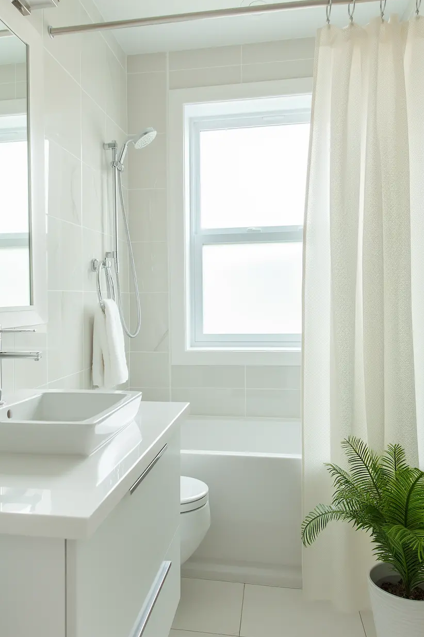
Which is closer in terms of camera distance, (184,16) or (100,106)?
(184,16)

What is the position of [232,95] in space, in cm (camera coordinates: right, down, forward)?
(11, -122, 274)

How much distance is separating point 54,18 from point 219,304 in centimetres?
169

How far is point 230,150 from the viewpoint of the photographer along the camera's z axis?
9.96ft

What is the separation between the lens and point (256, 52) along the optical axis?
273cm

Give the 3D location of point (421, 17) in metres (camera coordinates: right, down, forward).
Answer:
(0.75, -1.07, 1.81)

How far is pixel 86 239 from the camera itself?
219cm

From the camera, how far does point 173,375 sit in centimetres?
284

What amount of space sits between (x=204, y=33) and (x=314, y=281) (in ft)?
5.24

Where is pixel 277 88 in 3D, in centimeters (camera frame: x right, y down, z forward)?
(35, -124, 270)

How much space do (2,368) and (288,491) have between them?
1.20m

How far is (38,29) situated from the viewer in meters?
1.74

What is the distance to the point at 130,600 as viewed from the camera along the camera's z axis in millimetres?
999

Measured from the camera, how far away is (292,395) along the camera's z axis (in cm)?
275

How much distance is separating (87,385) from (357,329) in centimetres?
116

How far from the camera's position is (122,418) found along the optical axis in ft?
3.98

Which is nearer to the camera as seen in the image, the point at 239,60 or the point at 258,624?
the point at 258,624

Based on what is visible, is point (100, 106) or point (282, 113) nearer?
point (100, 106)

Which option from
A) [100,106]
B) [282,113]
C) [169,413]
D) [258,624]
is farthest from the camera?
[282,113]

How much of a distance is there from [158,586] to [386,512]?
711 mm

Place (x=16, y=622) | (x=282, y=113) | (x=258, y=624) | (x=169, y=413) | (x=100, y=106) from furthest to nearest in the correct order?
(x=282, y=113) > (x=100, y=106) > (x=258, y=624) > (x=169, y=413) > (x=16, y=622)

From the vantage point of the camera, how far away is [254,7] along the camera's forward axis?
1730 mm

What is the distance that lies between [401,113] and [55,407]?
5.05ft
